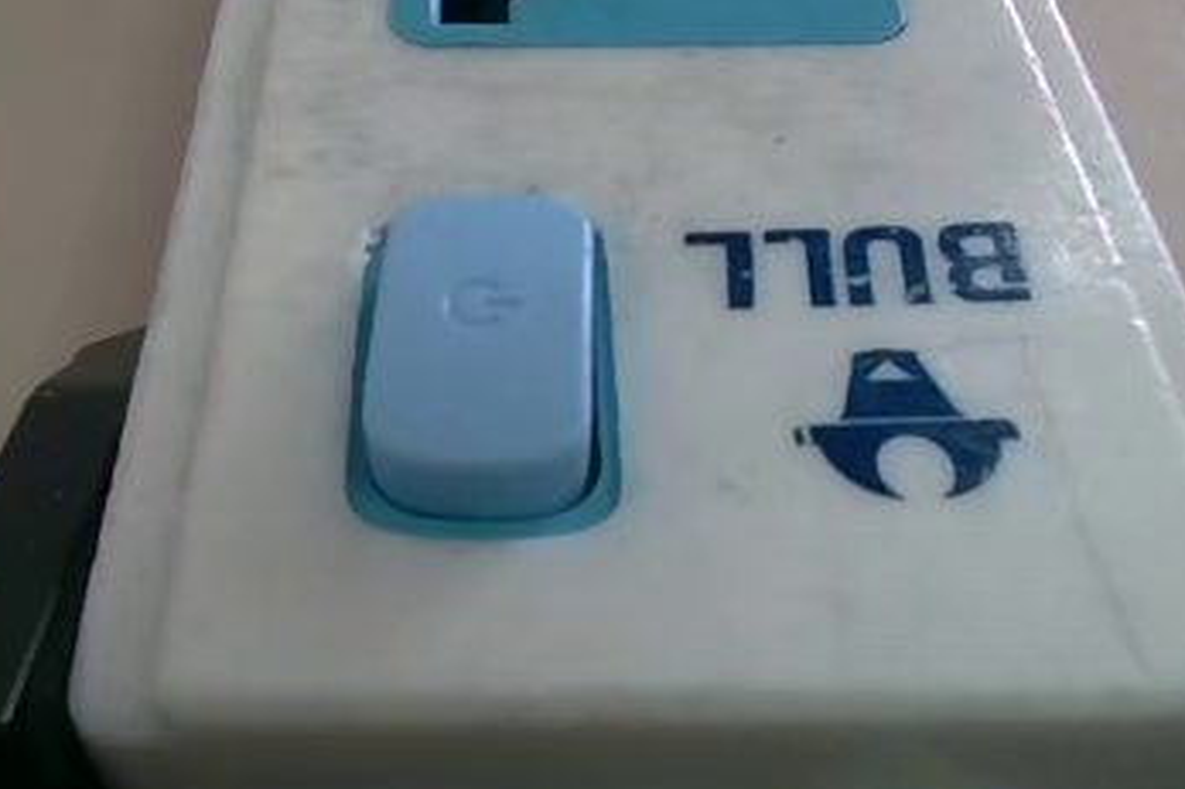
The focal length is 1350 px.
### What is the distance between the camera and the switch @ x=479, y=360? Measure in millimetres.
Approximately 65 mm

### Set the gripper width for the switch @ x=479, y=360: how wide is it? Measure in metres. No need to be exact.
Approximately 0.01 m

